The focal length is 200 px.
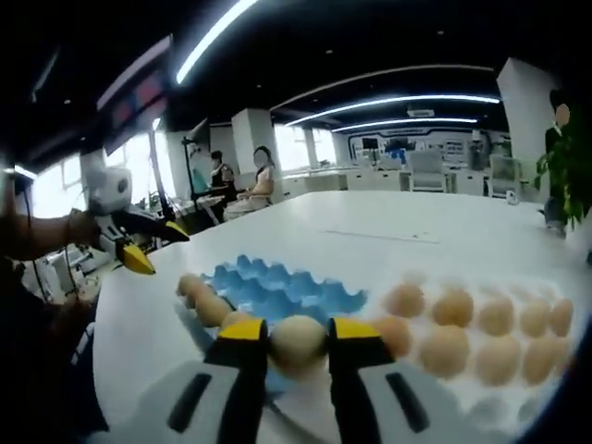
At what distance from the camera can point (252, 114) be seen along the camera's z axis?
380.7cm

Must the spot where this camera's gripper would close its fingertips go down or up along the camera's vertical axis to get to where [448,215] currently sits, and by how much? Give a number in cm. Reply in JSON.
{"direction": "up", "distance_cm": 9.6}

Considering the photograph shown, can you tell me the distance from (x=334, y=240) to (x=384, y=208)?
302mm

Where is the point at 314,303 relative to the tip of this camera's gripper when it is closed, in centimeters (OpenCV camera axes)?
(0.5, 2.0, 5.6)

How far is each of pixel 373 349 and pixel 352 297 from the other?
139 millimetres

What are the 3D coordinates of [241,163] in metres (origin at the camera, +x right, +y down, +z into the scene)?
(-1.353, -1.556, 4.291)

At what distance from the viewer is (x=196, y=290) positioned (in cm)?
20.0

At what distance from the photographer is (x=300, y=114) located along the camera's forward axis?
5.002 m

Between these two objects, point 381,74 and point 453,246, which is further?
point 381,74

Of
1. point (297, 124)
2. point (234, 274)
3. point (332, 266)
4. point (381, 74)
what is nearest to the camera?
point (234, 274)

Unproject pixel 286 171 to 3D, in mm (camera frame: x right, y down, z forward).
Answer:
(-370, -1685, 5545)

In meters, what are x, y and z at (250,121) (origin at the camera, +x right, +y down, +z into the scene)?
(-1.091, -2.403, 3.782)

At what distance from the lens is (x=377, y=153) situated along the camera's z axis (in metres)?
5.255

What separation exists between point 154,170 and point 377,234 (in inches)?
35.48

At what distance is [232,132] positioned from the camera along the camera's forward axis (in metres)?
4.544

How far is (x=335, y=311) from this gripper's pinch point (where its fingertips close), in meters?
0.067

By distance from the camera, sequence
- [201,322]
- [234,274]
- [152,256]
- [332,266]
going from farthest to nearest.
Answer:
[152,256], [332,266], [234,274], [201,322]

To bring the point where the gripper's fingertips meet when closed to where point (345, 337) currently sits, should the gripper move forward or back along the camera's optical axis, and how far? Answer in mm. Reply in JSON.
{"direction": "back", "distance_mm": 47}

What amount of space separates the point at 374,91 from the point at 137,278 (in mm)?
5036

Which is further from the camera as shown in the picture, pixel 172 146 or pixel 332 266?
pixel 172 146

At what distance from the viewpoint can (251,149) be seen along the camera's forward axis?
3.985m

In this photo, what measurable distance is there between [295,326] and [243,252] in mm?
355

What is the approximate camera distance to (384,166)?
259.7cm

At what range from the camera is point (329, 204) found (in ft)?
2.559

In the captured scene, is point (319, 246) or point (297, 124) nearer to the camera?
point (319, 246)

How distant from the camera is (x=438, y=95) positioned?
2.786m

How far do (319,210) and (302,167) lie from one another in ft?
18.342
